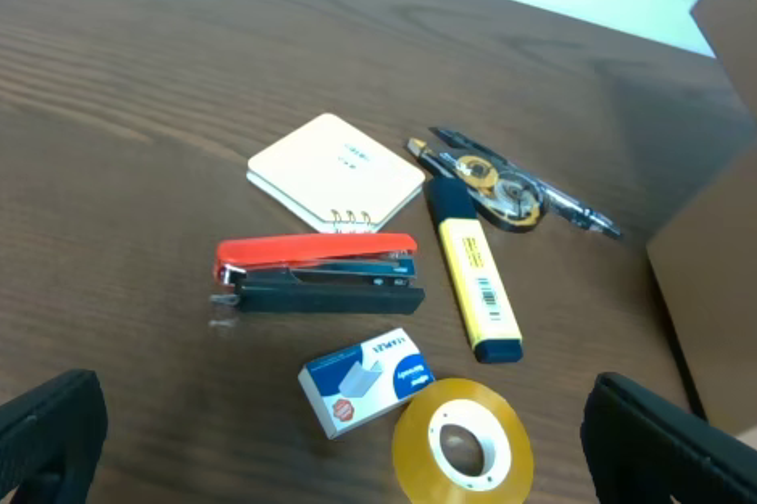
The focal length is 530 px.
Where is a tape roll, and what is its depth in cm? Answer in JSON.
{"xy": [456, 401], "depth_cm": 22.1}
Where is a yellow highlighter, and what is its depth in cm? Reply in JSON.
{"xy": [495, 337], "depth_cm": 25.2}
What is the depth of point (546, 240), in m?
0.328
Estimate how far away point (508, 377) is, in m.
0.256
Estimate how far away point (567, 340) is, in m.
0.280
